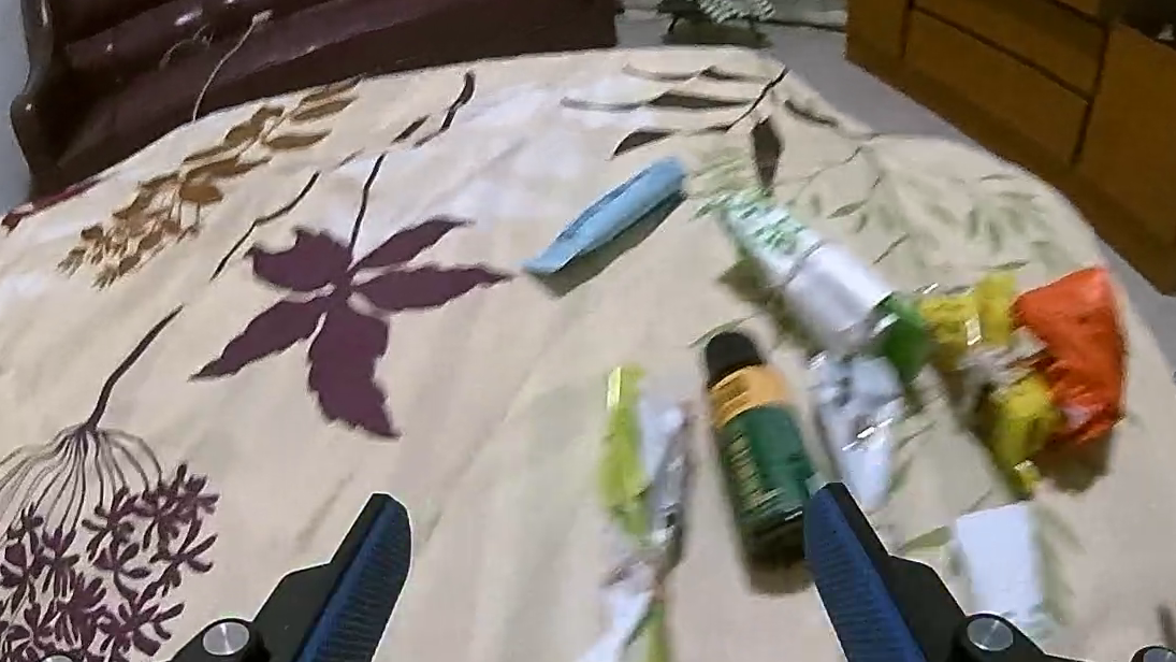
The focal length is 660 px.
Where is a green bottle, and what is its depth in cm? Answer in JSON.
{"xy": [755, 463], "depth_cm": 16.0}
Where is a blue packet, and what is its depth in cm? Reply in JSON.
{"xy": [608, 229], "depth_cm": 25.4}
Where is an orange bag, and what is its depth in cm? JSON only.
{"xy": [1075, 356], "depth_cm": 15.9}
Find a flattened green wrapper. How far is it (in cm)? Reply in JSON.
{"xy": [635, 581], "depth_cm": 15.3}
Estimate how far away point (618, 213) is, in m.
0.259
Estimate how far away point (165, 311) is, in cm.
25.2
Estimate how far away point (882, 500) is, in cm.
16.9
